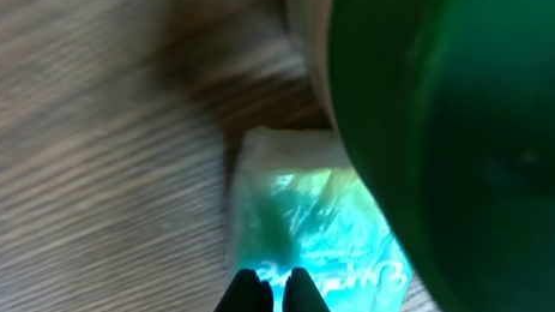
Estimate the distance from the camera to the point at (132, 149). Use mm. Digits only.
117
Is the distance from the camera to the point at (305, 23) greater than the distance to the point at (303, 291)? Reply YES or NO.
YES.
Camera-to-point at (339, 265) range in mm? Digits only.
104
Give me the range from the camera to the point at (86, 143). Use mm. Digits only.
115
Let me know the depth of the point at (20, 39). Use mm. Digits only.
100
I'm checking: the point at (109, 24) further than 180 mm from the camera? Reply YES or NO.
NO.
Could you tell me how far apart the point at (303, 291) and the point at (132, 149) really are in mm? Digits only.
68
